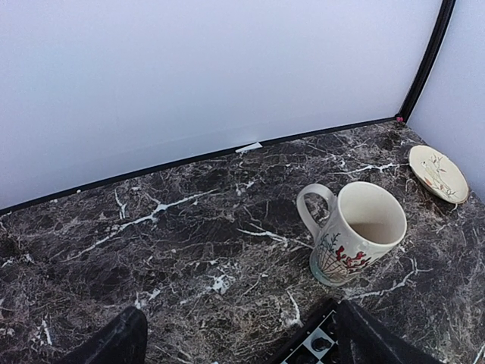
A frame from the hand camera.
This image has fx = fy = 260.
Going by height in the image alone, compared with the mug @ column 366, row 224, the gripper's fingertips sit lower.
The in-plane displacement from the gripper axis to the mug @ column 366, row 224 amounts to 6.8 in to the right and 3.7 in down.
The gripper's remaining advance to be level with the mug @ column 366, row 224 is 8.2 in.
